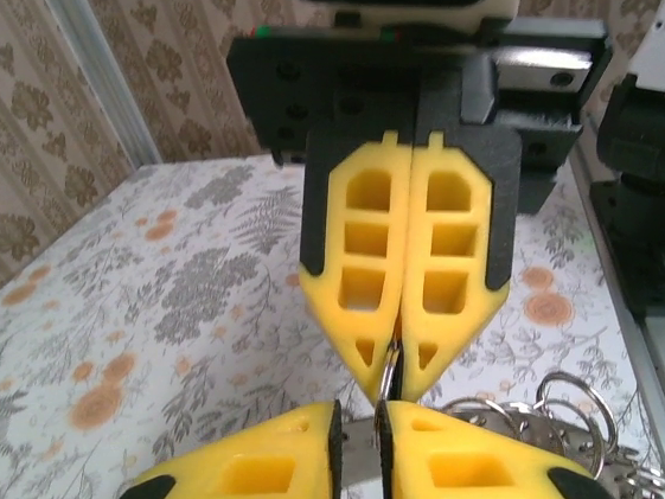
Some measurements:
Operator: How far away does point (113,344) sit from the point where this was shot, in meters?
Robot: 0.472 m.
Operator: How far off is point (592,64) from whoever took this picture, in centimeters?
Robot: 12.2 cm.
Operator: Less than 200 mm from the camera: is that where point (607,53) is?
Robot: Yep.
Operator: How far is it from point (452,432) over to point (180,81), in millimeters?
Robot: 837 mm.
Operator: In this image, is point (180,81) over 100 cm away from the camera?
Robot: Nope.
